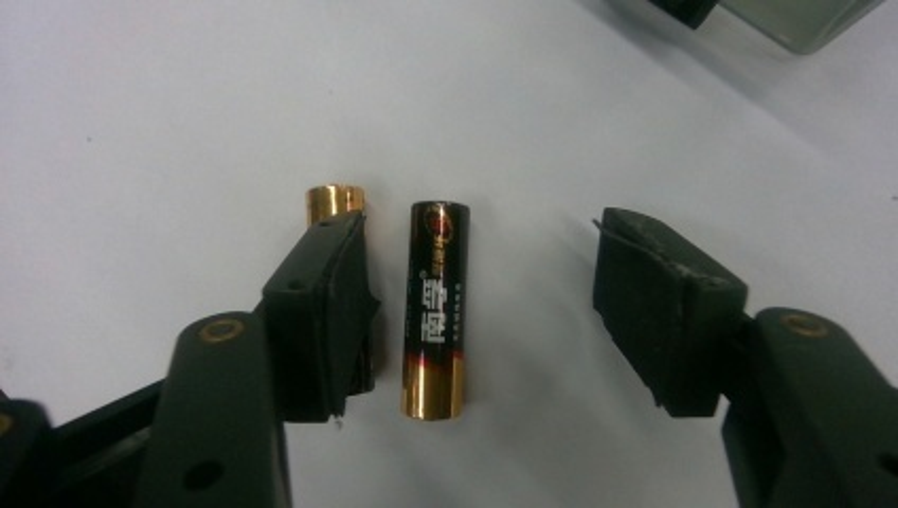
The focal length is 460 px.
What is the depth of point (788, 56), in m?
0.11
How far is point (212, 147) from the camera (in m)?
0.13
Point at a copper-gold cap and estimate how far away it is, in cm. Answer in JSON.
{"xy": [331, 200], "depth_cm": 10.6}
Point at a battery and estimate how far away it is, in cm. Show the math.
Location: (441, 216)
Opposite edges: (431, 420), (442, 202)
Apparent size = sqrt((442 - 431)^2 + (420 - 202)^2) = 218 px
True size ≈ 5.0 cm
Depth = focal length * true size / apparent size = 460 * 5.0 / 218 = 10.6 cm
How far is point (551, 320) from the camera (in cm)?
11.3
